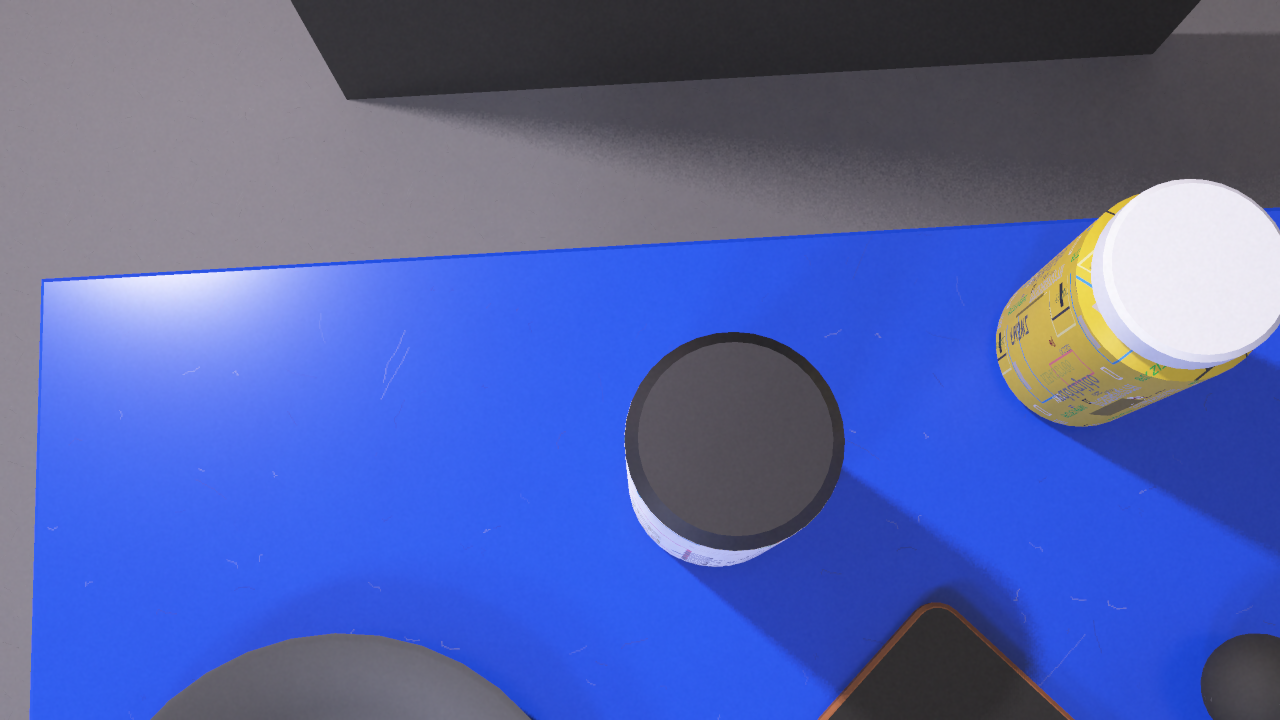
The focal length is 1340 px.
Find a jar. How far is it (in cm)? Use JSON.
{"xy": [1143, 304], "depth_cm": 40.3}
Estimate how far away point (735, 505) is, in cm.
39.4
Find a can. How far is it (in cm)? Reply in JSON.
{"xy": [731, 447], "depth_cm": 39.7}
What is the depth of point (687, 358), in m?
0.402
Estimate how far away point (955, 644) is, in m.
0.497
